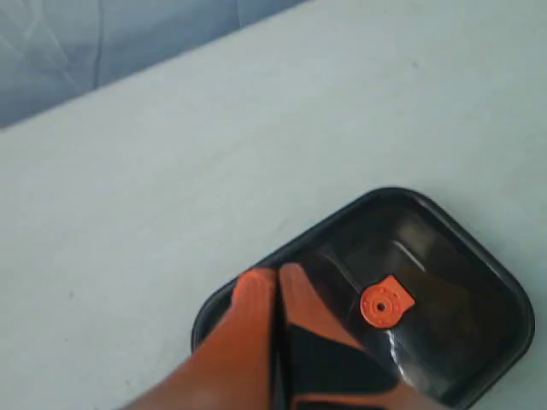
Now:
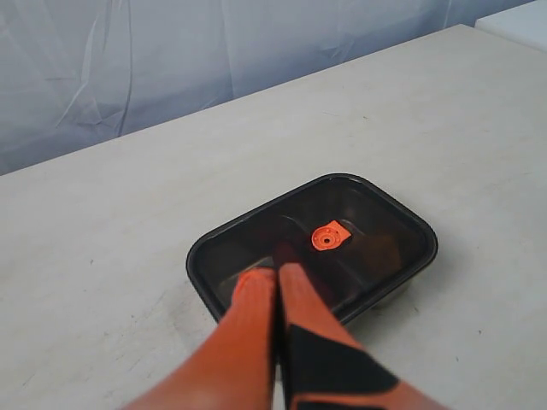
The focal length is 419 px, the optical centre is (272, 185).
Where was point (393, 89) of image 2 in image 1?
[451, 19]
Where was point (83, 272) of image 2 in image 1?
[59, 311]
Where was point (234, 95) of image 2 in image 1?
[240, 21]
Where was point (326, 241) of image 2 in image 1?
[380, 307]
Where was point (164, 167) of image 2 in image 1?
[155, 144]
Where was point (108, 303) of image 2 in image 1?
[93, 360]
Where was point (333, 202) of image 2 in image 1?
[382, 222]
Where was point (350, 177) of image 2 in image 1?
[409, 194]
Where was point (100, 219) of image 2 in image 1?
[76, 225]
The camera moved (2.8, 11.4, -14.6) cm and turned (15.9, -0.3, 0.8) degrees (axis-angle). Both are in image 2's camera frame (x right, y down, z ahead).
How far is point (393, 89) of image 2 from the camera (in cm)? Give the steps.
Match in image 1: (451, 19)
Lens distortion: small
Corrected for the turn = (451, 19) rotated by (-15.9, 0.3, -0.8) degrees = (440, 141)
Parallax in y = 141 - 89 = 52 px
Pixels from centre = 141 - 185 = -44 px
Depth = (focal length · move down - pixels from centre · move ahead) / parallax = (419 · 11.4 - (-44) · (-14.6)) / 52 = (4776.6 - 642.4) / 52 = 4134.2 / 52 = 79.5 cm
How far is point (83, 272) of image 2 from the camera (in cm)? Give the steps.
Match in image 1: (59, 311)
Lens distortion: small
Corrected for the turn = (59, 311) rotated by (-15.9, 0.3, -0.8) degrees = (35, 456)
Parallax in y = 456 - 272 = 184 px
Pixels from centre = 456 - 185 = 271 px
Depth = (focal length · move down - pixels from centre · move ahead) / parallax = (419 · 11.4 - 271 · (-14.6)) / 184 = (4776.6 - (-3956.6)) / 184 = 8733.2 / 184 = 47.5 cm
